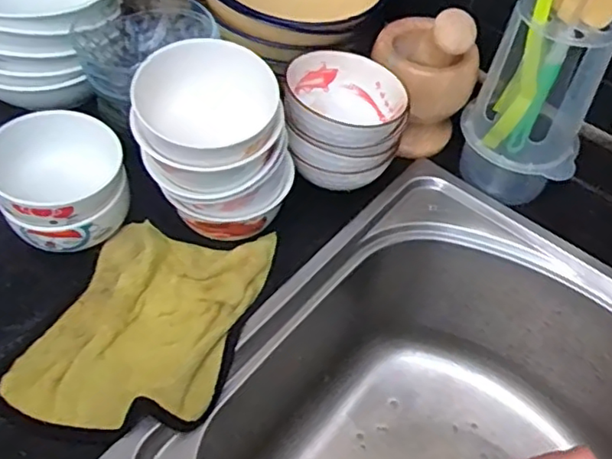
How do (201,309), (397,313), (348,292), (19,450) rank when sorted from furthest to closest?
(397,313), (348,292), (201,309), (19,450)

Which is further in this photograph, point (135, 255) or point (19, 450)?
point (135, 255)

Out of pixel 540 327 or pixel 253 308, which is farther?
pixel 540 327

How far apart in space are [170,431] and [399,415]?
30.2 centimetres

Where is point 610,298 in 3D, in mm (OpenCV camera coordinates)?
(289, 66, 563)

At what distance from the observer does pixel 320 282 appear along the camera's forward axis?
0.54 meters

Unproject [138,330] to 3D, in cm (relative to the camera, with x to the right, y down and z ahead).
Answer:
(-13.3, 8.0, 48.8)

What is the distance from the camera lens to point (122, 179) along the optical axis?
506 mm

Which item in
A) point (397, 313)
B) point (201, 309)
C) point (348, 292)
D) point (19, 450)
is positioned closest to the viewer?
point (19, 450)

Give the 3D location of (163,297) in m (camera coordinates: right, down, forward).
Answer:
(-0.117, 0.056, 0.505)

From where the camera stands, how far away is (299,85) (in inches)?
21.96

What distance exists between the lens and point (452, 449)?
0.65 m

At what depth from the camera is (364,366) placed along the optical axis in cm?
66.8

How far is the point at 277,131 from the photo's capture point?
463 millimetres

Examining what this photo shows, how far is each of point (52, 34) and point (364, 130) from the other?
0.29 meters

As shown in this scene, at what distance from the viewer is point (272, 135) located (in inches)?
18.14

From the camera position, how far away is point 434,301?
635 millimetres

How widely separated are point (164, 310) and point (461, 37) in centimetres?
34.2

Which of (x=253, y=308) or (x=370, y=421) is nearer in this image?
(x=253, y=308)

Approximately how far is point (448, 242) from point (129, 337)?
0.30 m

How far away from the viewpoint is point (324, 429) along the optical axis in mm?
607

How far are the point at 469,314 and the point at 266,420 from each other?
9.36 inches

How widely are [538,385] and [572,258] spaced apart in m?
0.18
